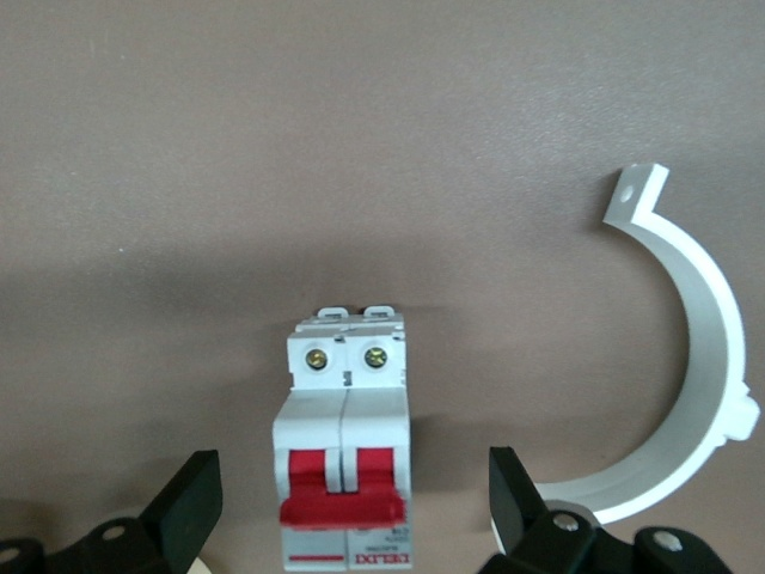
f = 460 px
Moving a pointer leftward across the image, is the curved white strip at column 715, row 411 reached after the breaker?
No
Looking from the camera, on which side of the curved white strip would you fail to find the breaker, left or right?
Right
